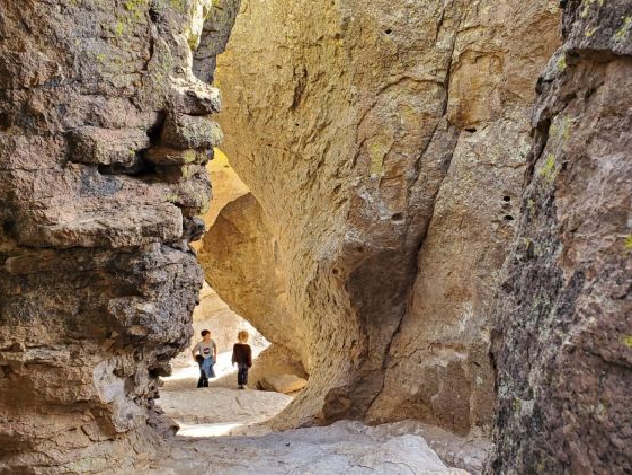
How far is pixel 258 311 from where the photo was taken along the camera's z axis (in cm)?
1142

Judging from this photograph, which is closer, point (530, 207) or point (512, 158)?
point (530, 207)

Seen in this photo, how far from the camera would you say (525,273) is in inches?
67.6

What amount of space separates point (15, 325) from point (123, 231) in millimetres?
822

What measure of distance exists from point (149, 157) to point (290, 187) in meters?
3.02

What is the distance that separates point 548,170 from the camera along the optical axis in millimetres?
1673

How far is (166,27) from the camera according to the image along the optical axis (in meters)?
4.09

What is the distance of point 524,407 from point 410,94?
472 centimetres

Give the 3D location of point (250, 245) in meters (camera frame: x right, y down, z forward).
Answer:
(-1.14, 0.14, 11.42)

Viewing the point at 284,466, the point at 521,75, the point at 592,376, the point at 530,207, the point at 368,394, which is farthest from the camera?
the point at 368,394

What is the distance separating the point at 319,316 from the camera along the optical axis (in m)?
7.12

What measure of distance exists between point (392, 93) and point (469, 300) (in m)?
2.01

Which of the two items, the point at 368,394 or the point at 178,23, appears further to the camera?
the point at 368,394

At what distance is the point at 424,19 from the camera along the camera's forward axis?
19.2 feet

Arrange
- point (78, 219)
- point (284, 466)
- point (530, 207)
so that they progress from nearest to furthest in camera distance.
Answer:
point (530, 207)
point (78, 219)
point (284, 466)

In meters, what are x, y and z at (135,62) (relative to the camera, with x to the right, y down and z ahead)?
(-1.09, -1.06, 3.96)

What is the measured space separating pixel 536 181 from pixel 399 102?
14.4 feet

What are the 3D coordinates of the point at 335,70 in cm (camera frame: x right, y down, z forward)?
(19, -161, 631)

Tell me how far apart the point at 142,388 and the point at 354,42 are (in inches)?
142

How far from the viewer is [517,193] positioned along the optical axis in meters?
5.39

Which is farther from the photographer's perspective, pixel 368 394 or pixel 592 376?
pixel 368 394

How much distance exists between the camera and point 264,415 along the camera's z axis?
8.56 meters

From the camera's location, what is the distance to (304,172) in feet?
22.3
